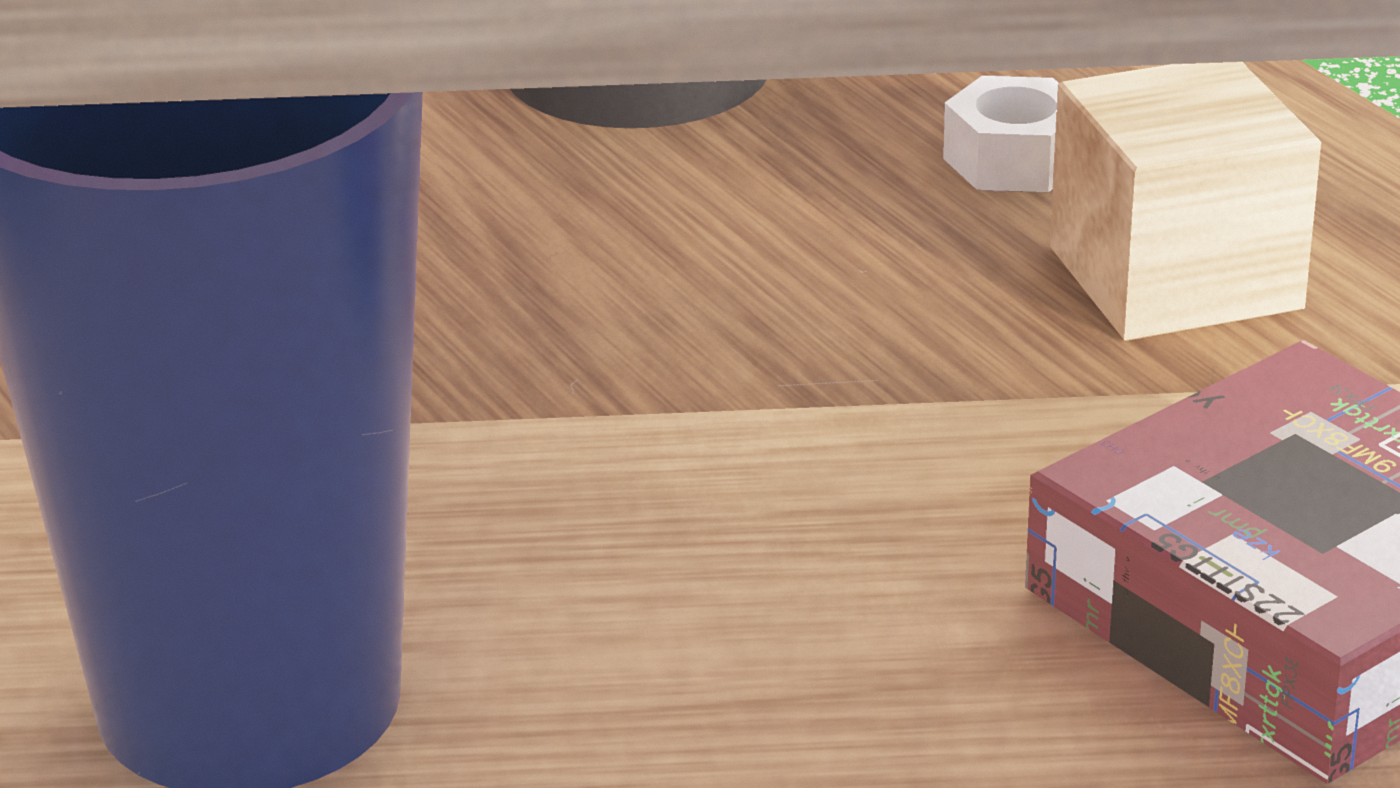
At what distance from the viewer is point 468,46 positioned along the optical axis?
0.852 feet

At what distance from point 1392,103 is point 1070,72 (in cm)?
203.1

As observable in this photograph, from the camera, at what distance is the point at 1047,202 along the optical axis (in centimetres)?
68.3

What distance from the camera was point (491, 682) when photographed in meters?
0.52

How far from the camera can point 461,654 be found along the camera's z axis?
1.739 feet

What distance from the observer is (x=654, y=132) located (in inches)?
27.99

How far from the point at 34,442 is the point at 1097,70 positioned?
32.6cm

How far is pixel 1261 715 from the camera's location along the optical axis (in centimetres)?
50.5

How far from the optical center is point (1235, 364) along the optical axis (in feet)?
2.06

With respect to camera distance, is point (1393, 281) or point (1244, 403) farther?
point (1393, 281)

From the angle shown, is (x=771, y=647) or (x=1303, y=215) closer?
(x=771, y=647)

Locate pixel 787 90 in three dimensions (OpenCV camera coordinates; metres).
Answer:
(0.019, -0.067, 0.727)

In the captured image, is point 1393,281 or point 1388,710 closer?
point 1388,710

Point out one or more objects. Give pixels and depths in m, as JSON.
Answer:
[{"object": "cube", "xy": [1182, 196], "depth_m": 0.622}, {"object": "nut", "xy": [1003, 133], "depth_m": 0.680}]

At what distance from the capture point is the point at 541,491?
569mm

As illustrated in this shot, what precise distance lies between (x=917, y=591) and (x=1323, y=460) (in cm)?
6.9

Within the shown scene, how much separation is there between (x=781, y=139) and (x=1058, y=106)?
0.261ft

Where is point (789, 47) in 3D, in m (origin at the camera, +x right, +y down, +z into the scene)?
(0.007, -0.027, 0.261)
